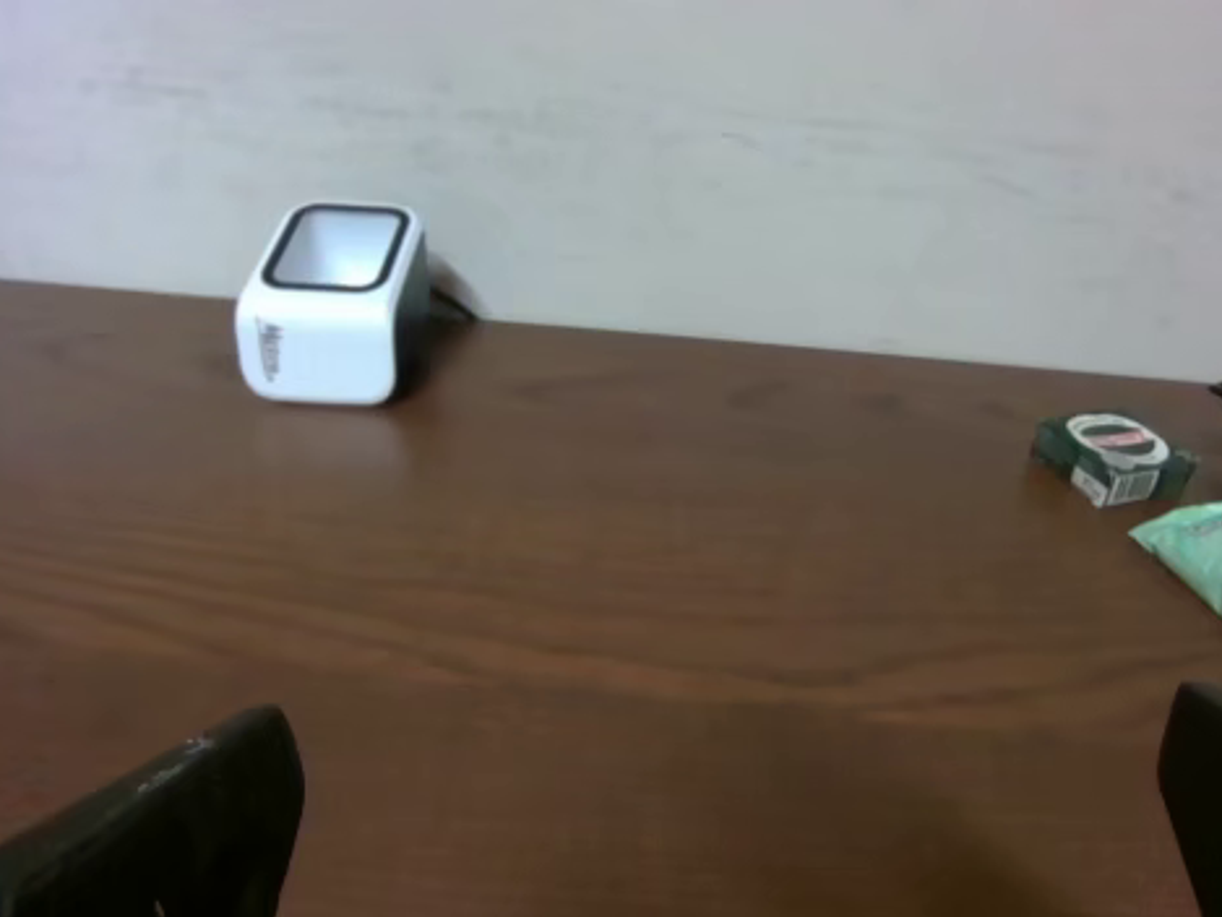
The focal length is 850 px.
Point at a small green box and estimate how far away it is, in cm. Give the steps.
Position in the image: (1100, 446)
Opposite edges: (1045, 419), (1171, 496)
Size in the image = √((1171 - 1045)² + (496 - 419)²) = 148 px
Physical size ≈ 8.0 cm
Depth = focal length × physical size / size in the image = 850 × 8.0 / 148 = 45.9 cm
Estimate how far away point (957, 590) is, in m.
0.385
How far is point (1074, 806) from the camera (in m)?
0.289
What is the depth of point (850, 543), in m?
0.412
